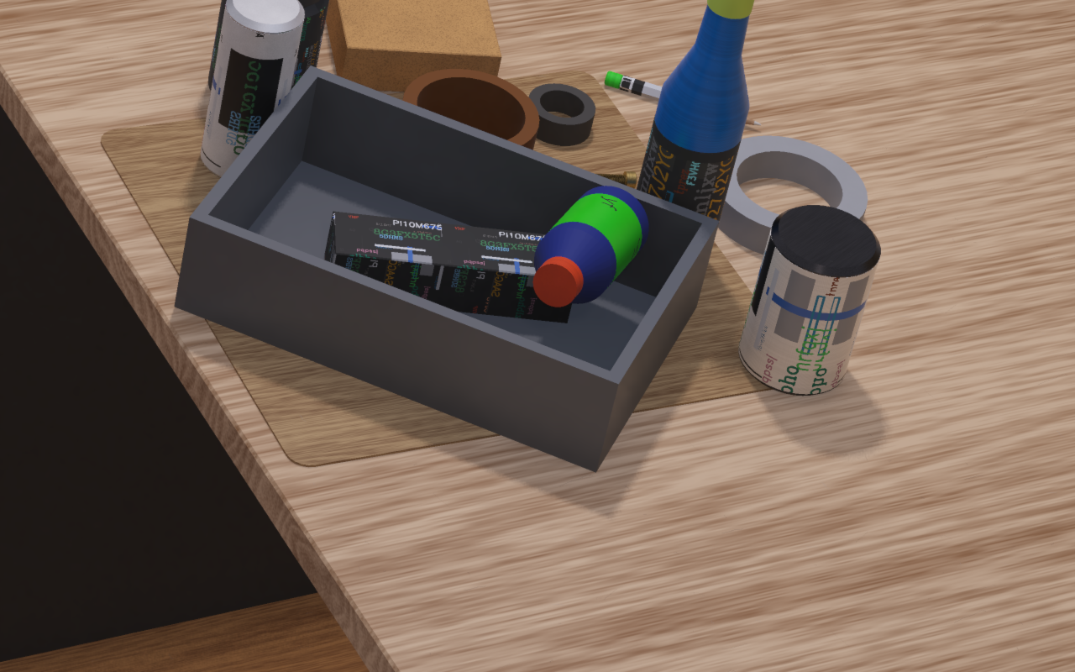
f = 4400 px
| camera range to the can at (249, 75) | 2.9m |
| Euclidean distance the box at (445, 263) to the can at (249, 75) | 0.2m |
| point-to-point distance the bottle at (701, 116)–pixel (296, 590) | 1.1m |
